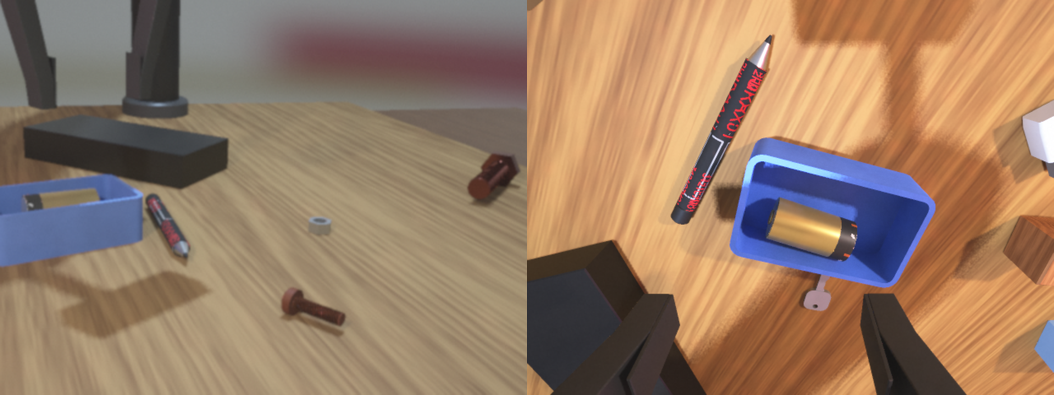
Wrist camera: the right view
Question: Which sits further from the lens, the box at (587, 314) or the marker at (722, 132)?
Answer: The box is the more distant one.

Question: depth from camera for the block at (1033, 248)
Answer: I'd say 18.9 cm.

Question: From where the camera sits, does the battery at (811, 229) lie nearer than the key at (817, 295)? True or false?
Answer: true

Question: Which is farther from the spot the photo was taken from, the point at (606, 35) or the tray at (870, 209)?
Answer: Farther: the tray at (870, 209)

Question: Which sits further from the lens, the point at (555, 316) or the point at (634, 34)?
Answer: My answer is the point at (555, 316).

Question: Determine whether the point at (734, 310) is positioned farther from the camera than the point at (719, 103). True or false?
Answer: true

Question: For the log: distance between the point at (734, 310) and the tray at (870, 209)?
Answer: Straight line: 13.1 cm.

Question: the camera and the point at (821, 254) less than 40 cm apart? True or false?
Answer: true

